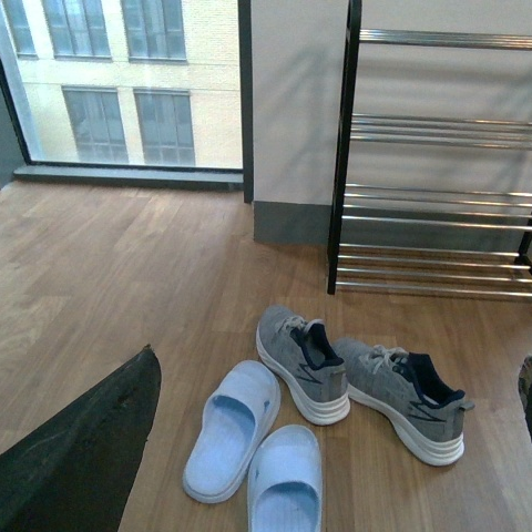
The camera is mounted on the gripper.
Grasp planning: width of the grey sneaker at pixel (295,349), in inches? 3.8in.
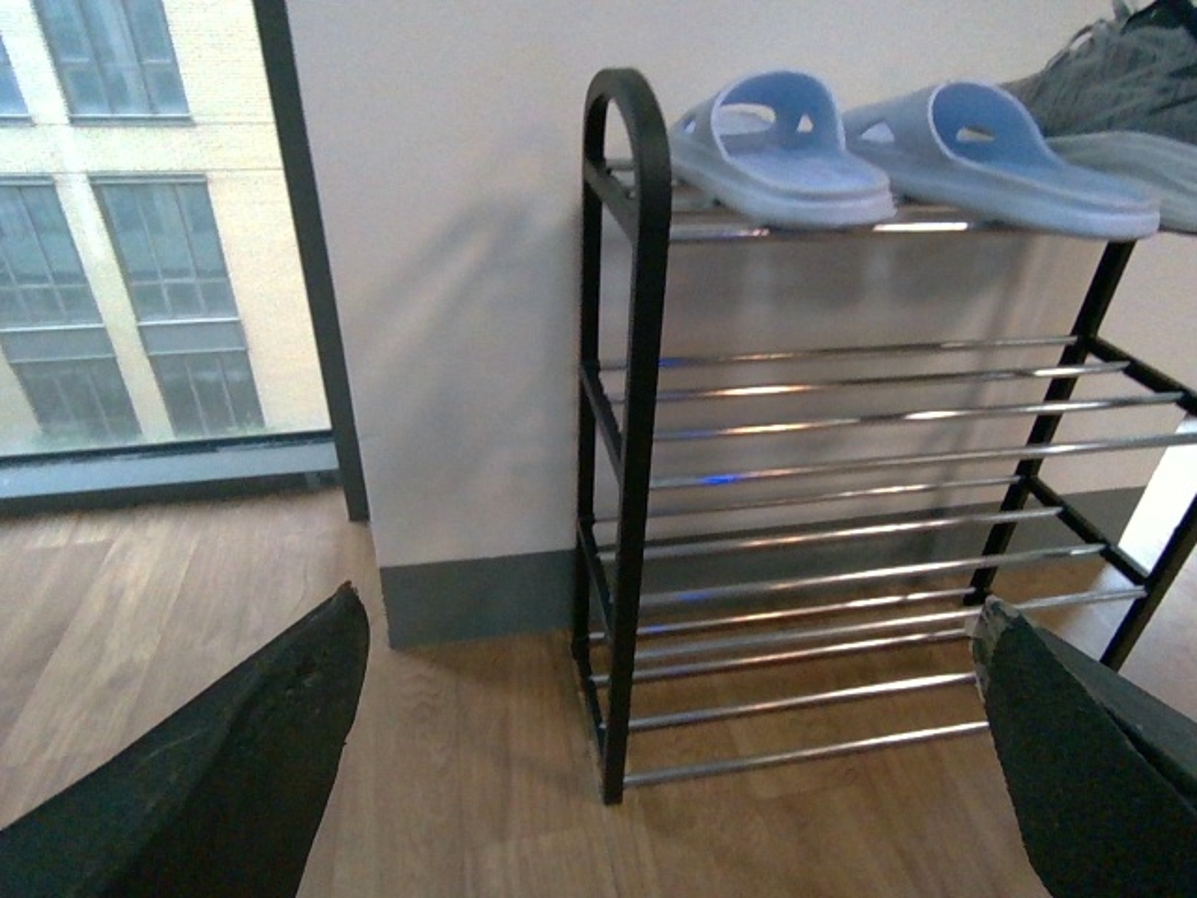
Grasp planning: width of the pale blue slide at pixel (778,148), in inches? 3.1in.
